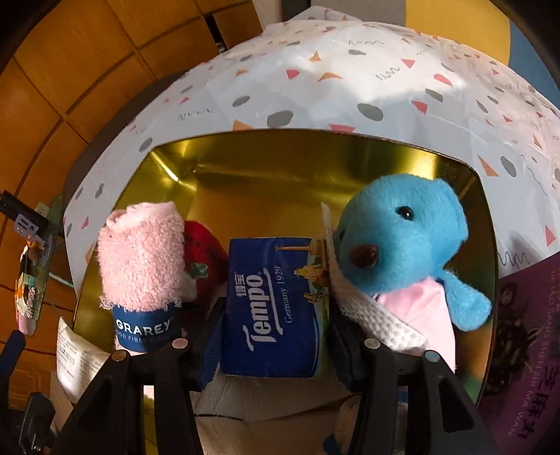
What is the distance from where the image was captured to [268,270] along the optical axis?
10.9 centimetres

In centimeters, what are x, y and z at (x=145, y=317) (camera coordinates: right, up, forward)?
(-6.2, -3.5, 8.6)

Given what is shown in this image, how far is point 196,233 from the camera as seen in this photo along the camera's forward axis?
4.88 inches

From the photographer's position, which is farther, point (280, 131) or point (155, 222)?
point (280, 131)

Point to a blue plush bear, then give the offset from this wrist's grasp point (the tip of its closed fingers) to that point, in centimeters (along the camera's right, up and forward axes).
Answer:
(403,242), offset (4.8, 3.7, -5.8)

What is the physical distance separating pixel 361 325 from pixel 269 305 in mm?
44

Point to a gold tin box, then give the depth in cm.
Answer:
[244, 168], 18.5 cm

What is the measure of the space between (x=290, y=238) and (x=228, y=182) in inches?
4.14

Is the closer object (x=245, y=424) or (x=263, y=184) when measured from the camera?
(x=245, y=424)

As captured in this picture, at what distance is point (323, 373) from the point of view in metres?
0.090

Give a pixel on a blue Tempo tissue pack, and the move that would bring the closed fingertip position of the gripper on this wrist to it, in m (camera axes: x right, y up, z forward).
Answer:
[276, 305], offset (0.000, 0.008, -0.029)

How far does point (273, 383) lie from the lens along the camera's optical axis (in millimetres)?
104

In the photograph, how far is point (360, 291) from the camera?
0.267 ft

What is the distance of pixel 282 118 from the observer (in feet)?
0.670

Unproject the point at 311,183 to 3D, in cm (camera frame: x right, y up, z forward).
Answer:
(3.0, 5.0, 16.9)

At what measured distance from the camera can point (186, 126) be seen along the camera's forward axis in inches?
10.48

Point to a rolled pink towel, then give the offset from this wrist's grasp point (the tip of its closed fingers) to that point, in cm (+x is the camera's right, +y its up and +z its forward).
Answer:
[139, 256], offset (-6.2, 3.1, -4.6)

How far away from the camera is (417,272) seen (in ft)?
0.238

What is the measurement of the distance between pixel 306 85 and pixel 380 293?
266mm

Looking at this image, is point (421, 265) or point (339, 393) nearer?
point (421, 265)

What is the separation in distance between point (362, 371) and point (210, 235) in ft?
0.364

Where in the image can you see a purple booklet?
(529,333)
